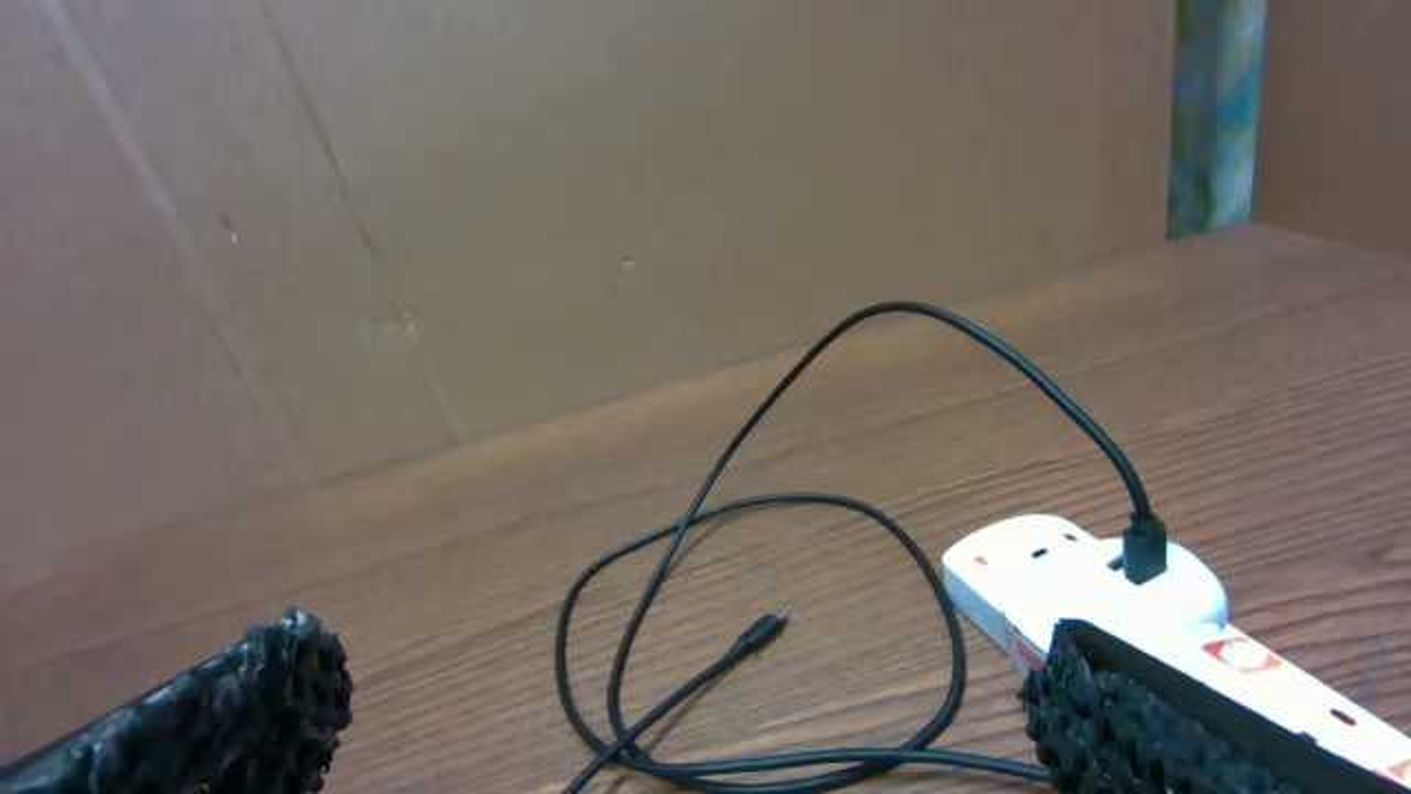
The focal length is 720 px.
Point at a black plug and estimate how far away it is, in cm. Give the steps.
Position in the image: (1143, 539)
Opposite edges: (1144, 519), (1144, 583)
Span in the image = 583 - 519 = 64 px
Physical span: about 2.5 cm
Distance from the camera = focal length * physical span / span in the image = 720 * 2.5 / 64 = 28.1 cm
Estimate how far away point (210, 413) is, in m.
0.61
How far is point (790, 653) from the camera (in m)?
0.33
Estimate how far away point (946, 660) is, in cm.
30.5
